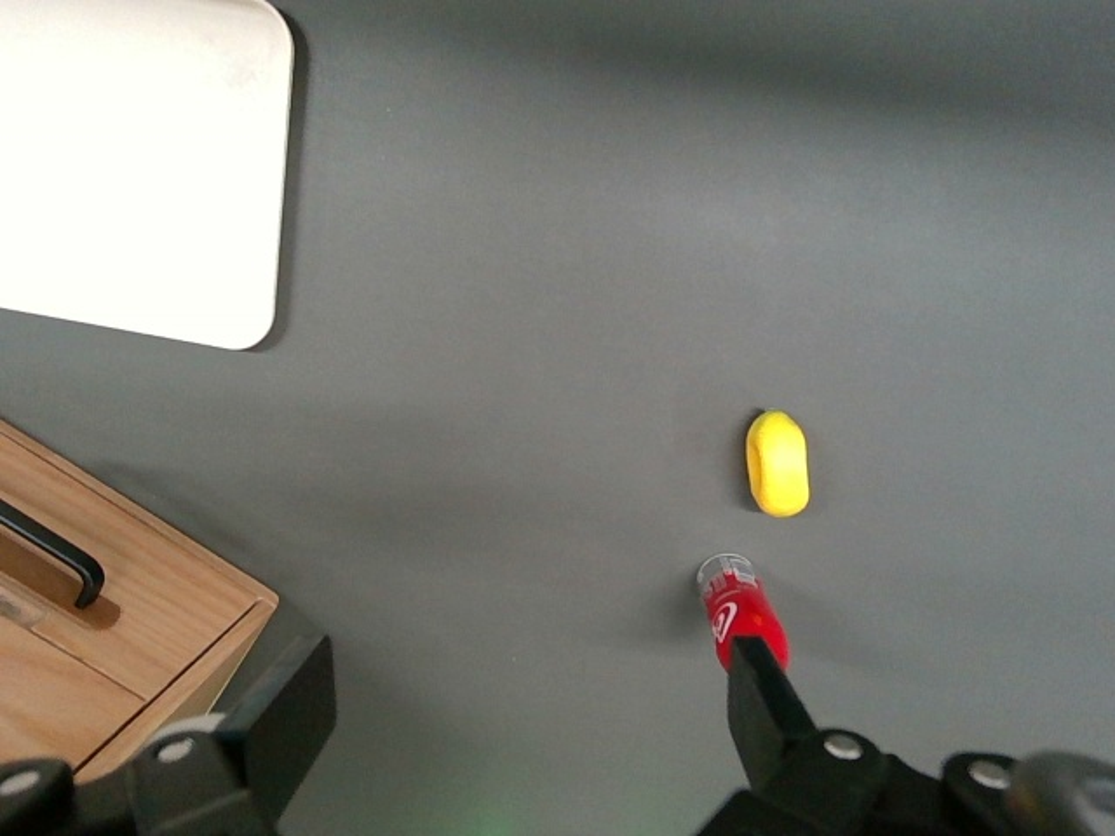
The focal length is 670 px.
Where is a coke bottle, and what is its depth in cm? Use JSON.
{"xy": [743, 610], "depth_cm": 50.5}
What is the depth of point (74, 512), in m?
0.545
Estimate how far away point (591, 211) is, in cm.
53.0
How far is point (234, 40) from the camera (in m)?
0.507
